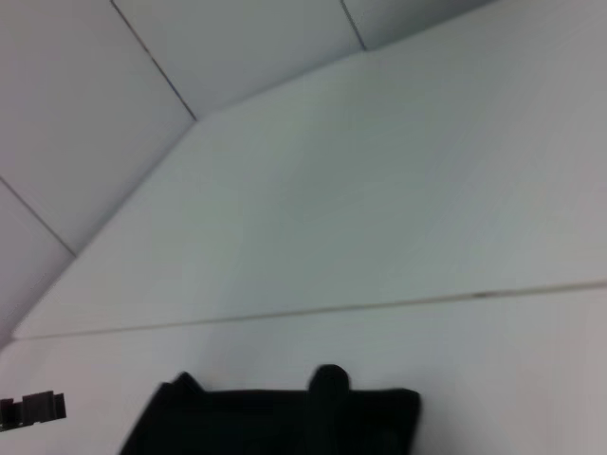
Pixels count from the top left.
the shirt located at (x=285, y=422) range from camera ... 0.404 meters.
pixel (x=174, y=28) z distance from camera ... 1.041 meters.
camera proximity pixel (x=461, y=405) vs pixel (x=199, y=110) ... Pixel (x=461, y=405).
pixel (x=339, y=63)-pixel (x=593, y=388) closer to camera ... Pixel (x=593, y=388).
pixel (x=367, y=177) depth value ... 0.633 meters.
